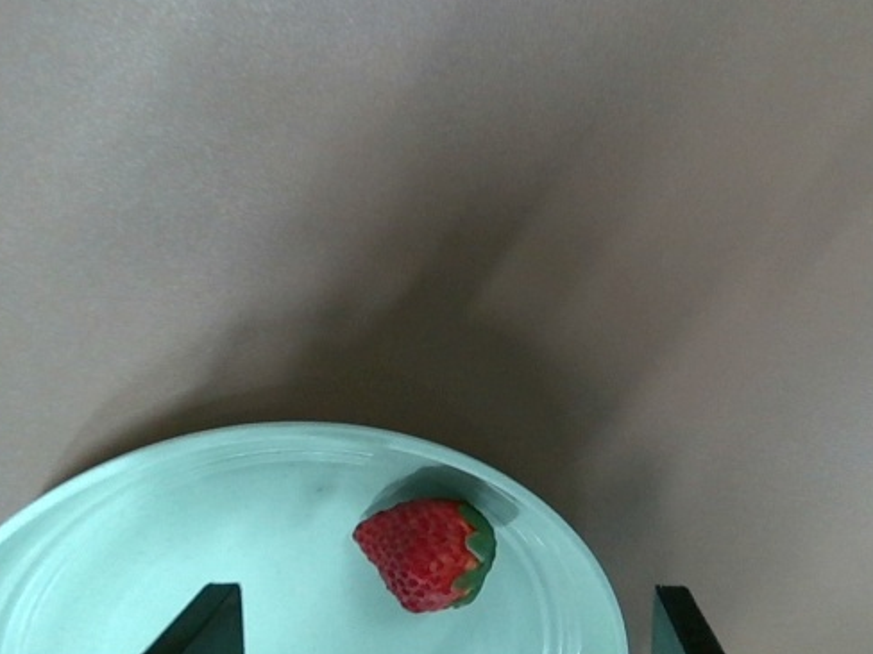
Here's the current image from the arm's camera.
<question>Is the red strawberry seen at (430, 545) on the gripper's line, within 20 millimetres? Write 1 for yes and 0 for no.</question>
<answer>1</answer>
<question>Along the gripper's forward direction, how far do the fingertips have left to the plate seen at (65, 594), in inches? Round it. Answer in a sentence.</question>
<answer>Moving straight along its axis, the tool tip reaches the level of the plate seen at (65, 594) after 1 inch.</answer>
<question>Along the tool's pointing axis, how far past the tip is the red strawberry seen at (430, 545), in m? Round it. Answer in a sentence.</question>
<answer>The approach-axis offset between the TCP and the red strawberry seen at (430, 545) is 0.02 metres.</answer>
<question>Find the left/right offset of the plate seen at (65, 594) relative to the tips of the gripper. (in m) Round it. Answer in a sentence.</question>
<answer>Measured left/right from the fingertips, the plate seen at (65, 594) sits 0.11 metres to the left.</answer>
